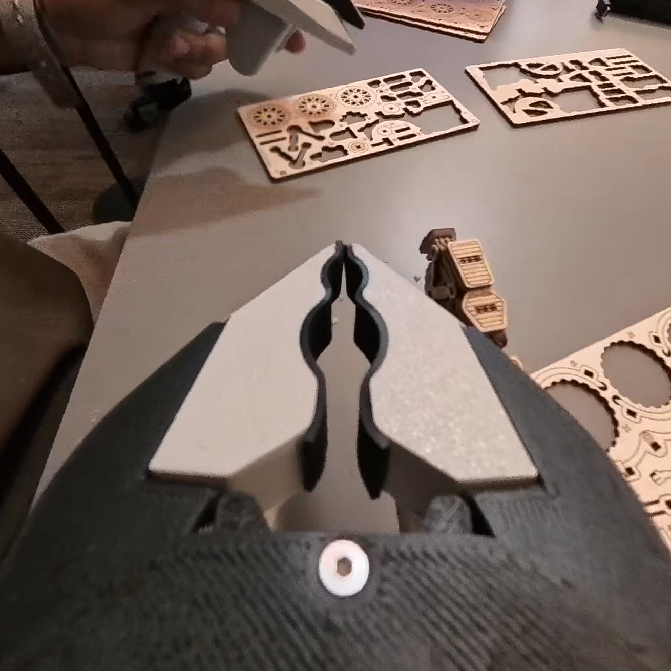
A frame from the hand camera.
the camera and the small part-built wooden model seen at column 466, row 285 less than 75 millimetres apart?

Nope.

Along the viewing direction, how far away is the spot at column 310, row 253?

The spot at column 310, row 253 sits about 235 millimetres away.

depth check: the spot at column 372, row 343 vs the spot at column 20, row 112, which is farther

The more distant is the spot at column 20, row 112.

